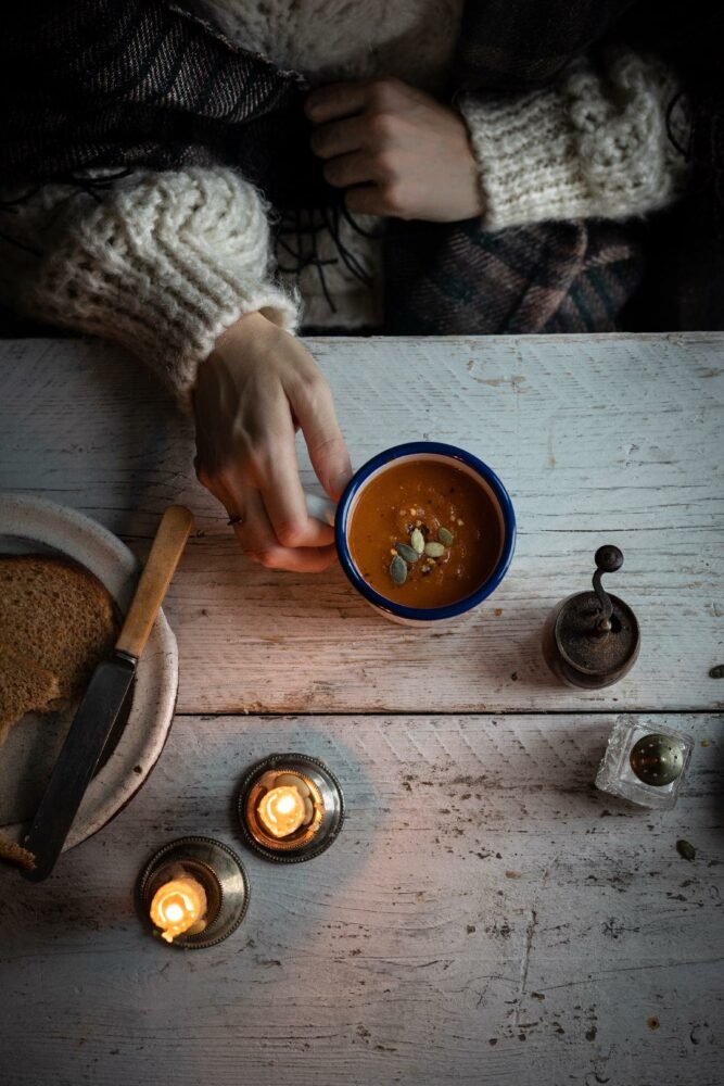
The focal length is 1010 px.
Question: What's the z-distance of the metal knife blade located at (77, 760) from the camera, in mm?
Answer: 543

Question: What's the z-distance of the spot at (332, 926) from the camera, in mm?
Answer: 565

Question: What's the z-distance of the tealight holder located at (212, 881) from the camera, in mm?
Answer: 561

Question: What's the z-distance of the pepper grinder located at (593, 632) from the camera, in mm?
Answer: 565

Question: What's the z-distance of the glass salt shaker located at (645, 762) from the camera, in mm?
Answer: 555

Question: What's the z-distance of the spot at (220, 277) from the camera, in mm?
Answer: 602

